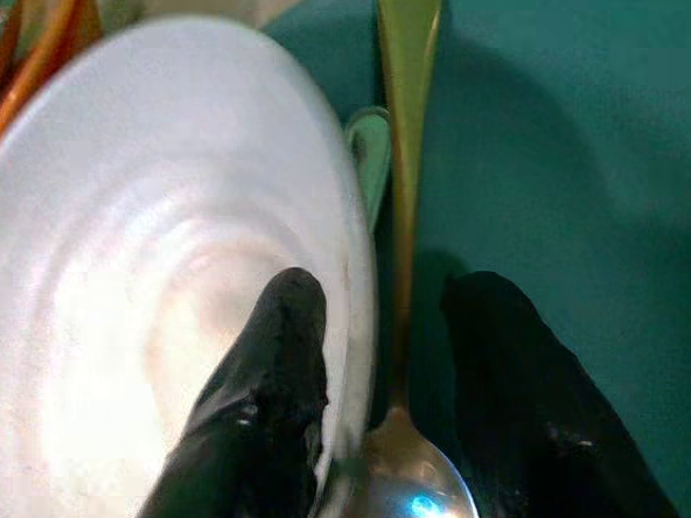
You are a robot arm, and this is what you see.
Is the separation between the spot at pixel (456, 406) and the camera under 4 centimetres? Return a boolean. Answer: false
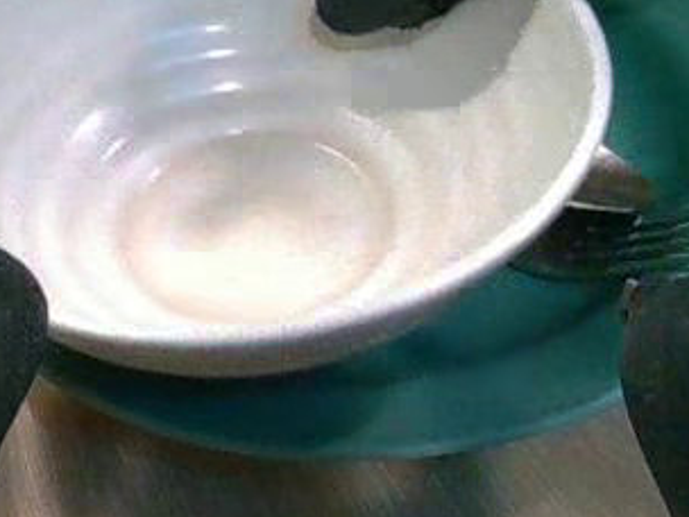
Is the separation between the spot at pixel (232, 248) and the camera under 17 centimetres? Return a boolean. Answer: false
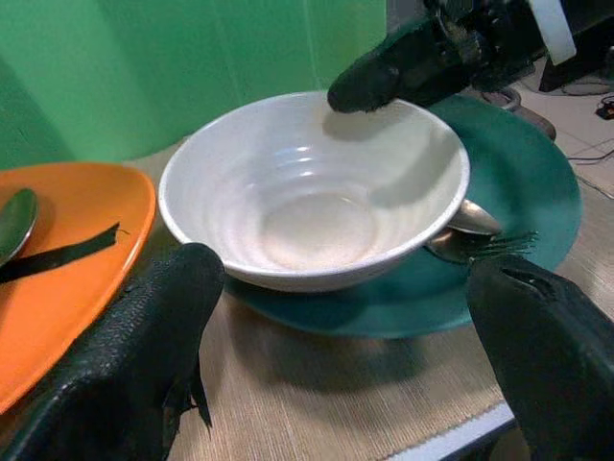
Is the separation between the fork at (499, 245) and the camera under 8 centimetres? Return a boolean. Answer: false
